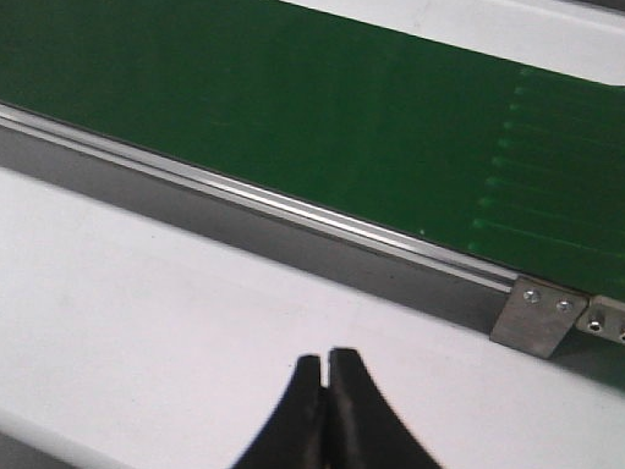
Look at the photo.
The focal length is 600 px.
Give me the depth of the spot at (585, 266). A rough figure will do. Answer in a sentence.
Along the camera's viewing axis, the spot at (585, 266) is 29 cm out.
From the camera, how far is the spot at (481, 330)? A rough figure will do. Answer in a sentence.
The distance between the camera and the spot at (481, 330) comes out to 34 cm.
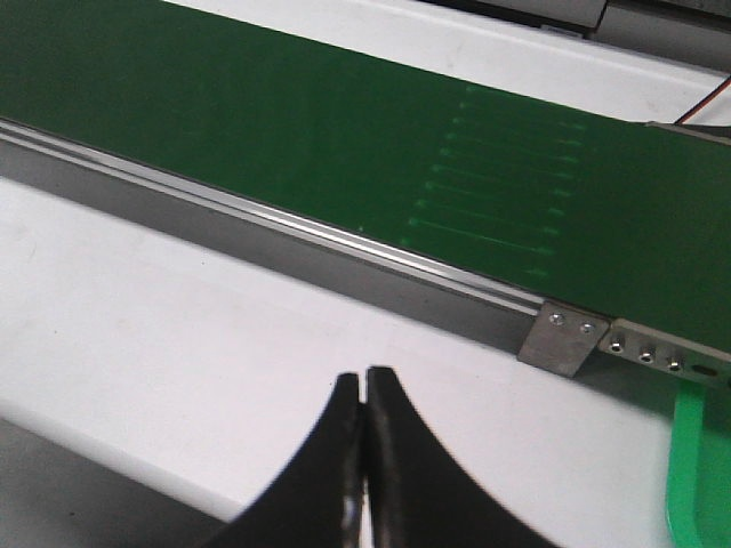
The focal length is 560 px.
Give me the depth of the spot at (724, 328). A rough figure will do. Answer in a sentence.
Along the camera's viewing axis, the spot at (724, 328) is 28 cm out.
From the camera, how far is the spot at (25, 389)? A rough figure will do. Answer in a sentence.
The distance between the camera and the spot at (25, 389) comes out to 33 cm.
